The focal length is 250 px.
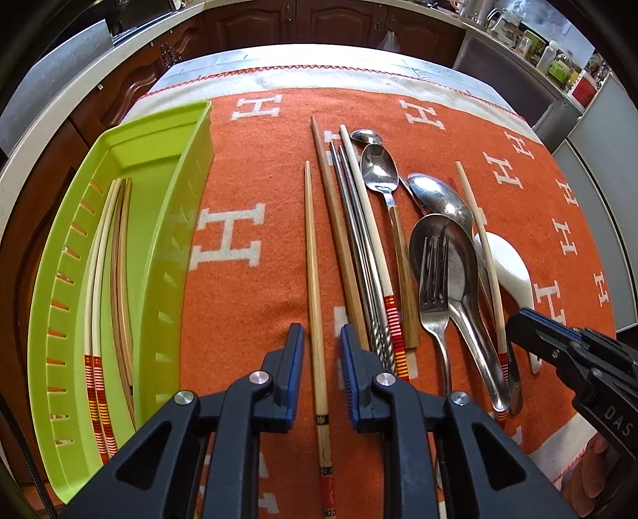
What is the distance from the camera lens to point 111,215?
142 millimetres

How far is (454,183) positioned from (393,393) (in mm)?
182

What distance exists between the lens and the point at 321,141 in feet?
0.594

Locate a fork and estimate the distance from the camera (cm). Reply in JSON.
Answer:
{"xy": [435, 288], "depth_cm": 13.3}

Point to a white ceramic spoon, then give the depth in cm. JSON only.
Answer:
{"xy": [510, 264], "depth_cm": 13.4}

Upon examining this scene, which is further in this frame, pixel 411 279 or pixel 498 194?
pixel 498 194

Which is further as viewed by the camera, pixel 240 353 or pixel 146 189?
pixel 146 189

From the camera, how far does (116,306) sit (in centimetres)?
11.9

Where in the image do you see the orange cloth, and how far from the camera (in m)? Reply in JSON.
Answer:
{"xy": [259, 160], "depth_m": 0.170}

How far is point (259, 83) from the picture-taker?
219 mm

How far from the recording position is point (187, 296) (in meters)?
0.132

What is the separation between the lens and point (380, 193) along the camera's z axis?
0.164 metres

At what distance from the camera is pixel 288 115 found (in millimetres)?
194

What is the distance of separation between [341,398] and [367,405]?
0.171 ft

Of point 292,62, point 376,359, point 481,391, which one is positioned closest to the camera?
point 376,359

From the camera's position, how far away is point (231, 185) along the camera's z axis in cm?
16.1

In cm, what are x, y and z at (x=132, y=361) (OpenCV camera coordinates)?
(-11.2, 5.5, 11.0)

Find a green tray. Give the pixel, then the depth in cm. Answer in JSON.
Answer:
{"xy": [160, 160], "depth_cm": 16.7}

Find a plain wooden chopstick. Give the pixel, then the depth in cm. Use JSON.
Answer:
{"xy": [313, 260], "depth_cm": 14.2}

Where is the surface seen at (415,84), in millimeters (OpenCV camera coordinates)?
(134, -257, 244)

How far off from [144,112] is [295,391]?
34.8cm

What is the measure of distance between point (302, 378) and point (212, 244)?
0.317ft
